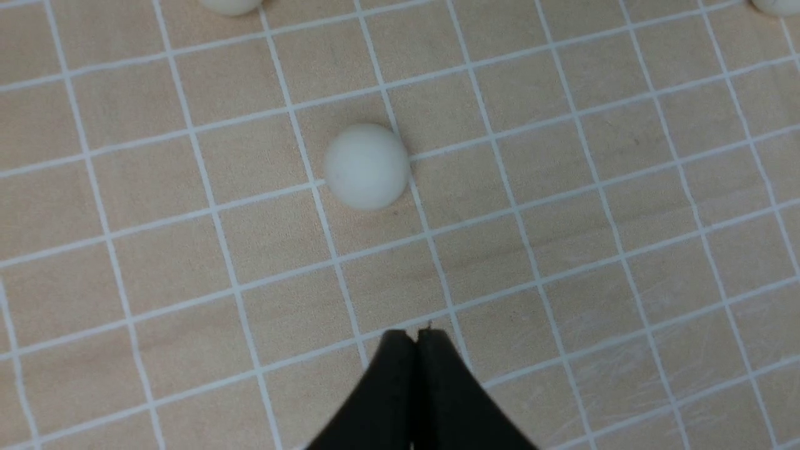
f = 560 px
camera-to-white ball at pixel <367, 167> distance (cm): 25
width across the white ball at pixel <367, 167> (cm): 4
